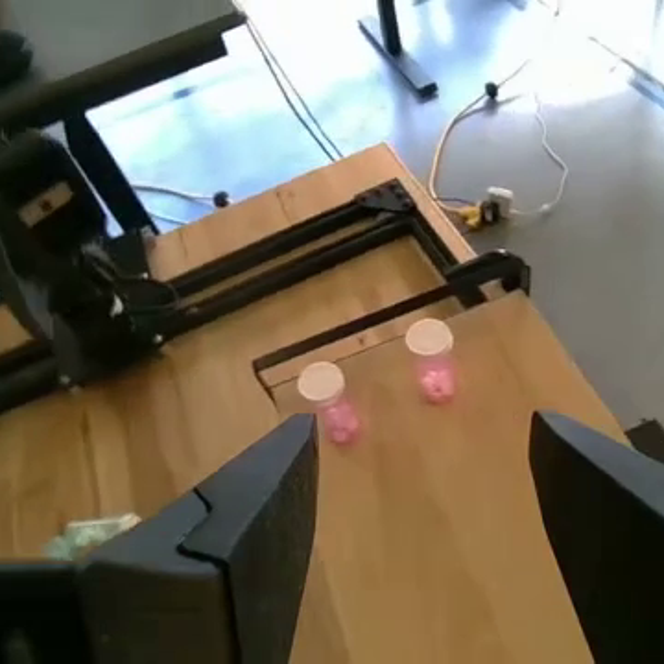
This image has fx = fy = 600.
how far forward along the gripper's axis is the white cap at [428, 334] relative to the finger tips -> 0.235 m
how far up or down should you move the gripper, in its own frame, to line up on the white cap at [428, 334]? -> down 0.070 m
